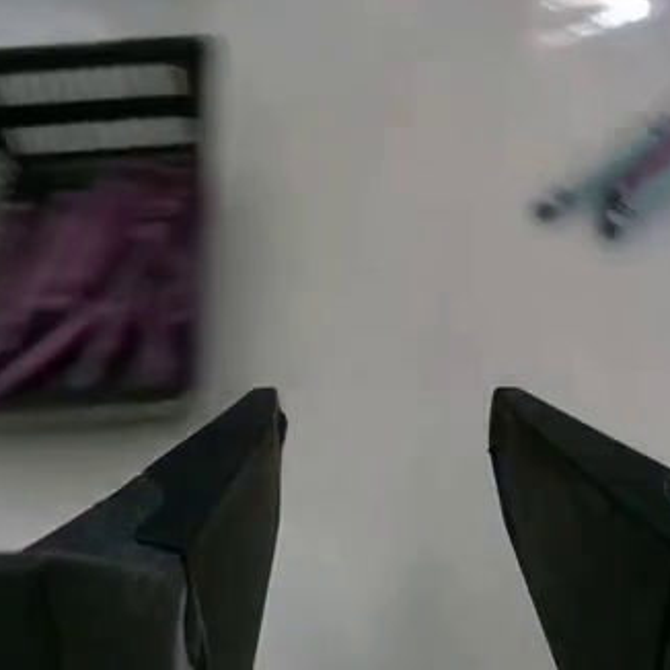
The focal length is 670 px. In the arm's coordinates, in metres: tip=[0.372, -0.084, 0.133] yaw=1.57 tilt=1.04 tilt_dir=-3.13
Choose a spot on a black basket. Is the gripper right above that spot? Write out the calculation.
Black basket: pixel (60, 132)
Going straight down, the gripper lands at: (365, 615)
Gap right in the image ~ -0.124 m
Gap up in the image ~ 0.181 m
Image right, in the arm's axes = (cos(yaw), sin(yaw)) = (cos(1.57), sin(1.57)) = (0.001, 1.000)
Image up, in the arm's axes = (-sin(yaw), cos(yaw)) = (-1.000, 0.001)
Move = gap right * image right + gap up * image up = -0.124 * (0.001, 1.000) + 0.181 * (-1.000, 0.001) = (-0.181, -0.124) m
Target = tip + move = (0.372, -0.084) + (-0.181, -0.124) = (0.191, -0.208) m
Distance to move = sqrt((-0.181)**2 + (-0.124)**2) = 0.219 m
Lined up (within 0.02 m)? 0.219 >= 0.02, so no
